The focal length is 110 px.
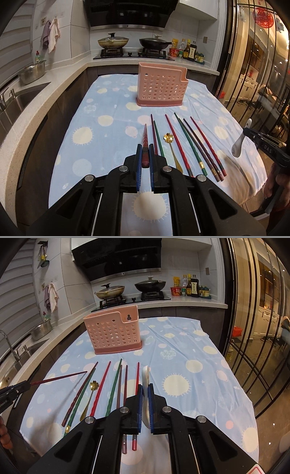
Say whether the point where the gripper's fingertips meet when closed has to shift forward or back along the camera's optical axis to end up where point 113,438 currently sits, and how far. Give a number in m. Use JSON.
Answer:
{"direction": "back", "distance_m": 0.084}

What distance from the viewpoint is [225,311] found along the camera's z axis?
2.616 feet

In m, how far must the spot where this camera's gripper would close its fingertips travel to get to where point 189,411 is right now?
0.127

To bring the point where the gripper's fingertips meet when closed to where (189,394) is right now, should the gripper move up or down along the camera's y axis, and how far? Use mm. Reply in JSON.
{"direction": "down", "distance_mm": 40}

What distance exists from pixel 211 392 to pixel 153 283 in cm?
98.4

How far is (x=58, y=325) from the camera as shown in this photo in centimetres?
82.3

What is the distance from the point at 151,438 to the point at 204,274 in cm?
156.0

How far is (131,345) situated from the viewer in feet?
1.262

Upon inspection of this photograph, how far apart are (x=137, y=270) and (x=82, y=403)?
138.6 centimetres

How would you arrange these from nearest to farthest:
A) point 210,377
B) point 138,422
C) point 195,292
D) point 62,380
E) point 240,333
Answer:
point 138,422
point 210,377
point 62,380
point 195,292
point 240,333

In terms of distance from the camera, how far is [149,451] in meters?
0.145

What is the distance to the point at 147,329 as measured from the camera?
51.7 cm

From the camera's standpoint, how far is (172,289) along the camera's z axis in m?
1.078

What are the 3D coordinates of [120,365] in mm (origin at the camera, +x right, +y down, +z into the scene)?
(-76, 17, 329)

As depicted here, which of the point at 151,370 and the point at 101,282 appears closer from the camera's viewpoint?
the point at 151,370

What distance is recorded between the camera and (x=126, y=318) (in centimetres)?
37.9

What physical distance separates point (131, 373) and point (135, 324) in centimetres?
15.4

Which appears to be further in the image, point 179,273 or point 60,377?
point 179,273

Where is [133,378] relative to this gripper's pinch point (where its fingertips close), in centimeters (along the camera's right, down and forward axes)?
(-3.3, 1.2, 15.7)

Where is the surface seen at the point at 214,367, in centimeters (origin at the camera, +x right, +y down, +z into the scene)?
(20.0, 2.1, 28.0)

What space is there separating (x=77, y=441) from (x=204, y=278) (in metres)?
1.565

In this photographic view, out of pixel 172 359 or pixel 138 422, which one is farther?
pixel 172 359

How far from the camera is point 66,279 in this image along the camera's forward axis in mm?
633

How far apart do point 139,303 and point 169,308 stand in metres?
0.247

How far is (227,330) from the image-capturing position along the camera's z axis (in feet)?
2.975

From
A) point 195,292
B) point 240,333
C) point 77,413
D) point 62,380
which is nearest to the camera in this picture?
point 77,413

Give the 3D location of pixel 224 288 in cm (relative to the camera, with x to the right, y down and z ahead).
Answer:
(74.5, -68.0, 70.2)
